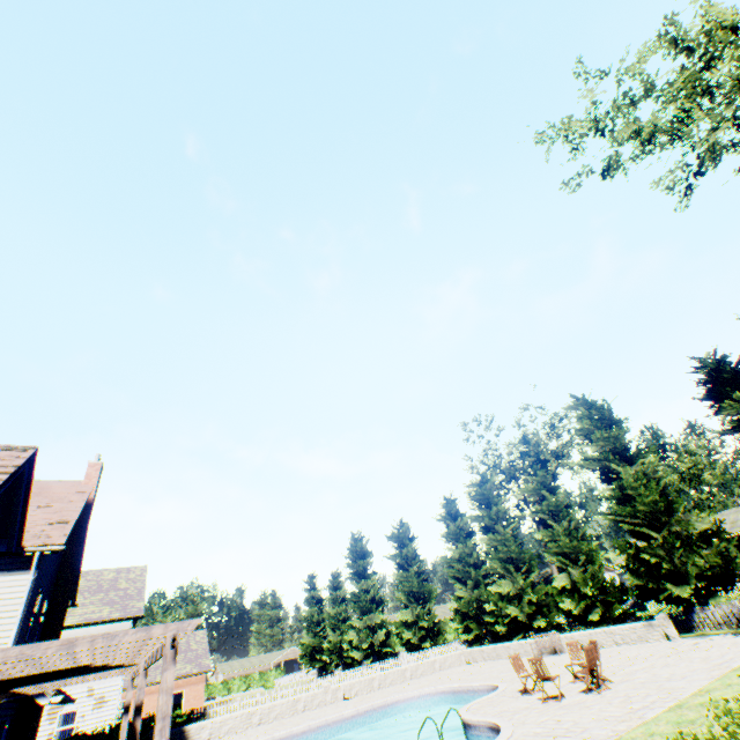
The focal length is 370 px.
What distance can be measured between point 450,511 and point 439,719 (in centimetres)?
1689

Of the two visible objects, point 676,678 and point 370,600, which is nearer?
point 676,678

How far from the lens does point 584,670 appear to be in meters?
11.7

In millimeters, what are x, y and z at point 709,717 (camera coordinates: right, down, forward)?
(7033, 7201, 7668)

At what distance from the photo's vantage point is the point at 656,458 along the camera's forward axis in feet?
70.2

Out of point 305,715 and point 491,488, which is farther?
point 491,488

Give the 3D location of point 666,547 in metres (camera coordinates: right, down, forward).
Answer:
(15.61, 9.34, 19.47)

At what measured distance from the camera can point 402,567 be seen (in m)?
36.6

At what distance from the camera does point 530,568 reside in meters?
27.3

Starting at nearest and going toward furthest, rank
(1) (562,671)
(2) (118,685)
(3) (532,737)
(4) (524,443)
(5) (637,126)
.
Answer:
(3) (532,737) < (5) (637,126) < (1) (562,671) < (2) (118,685) < (4) (524,443)

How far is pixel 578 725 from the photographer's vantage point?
28.6 feet

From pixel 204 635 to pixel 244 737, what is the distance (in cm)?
3606

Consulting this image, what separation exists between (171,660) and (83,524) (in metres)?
16.0

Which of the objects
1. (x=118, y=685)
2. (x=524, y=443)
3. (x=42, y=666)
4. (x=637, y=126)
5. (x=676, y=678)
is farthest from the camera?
(x=524, y=443)

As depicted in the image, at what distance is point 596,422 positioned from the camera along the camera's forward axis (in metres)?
24.9

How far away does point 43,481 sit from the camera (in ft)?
57.1

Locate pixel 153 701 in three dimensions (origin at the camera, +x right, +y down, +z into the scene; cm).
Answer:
(-2223, 3397, 3794)

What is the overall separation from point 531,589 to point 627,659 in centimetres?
1072

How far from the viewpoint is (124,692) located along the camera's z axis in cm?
3734

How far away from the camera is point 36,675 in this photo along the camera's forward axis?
6500 millimetres

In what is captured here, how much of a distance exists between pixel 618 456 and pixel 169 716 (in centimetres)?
2601

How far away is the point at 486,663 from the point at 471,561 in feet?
24.7

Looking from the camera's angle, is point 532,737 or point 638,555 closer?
point 532,737
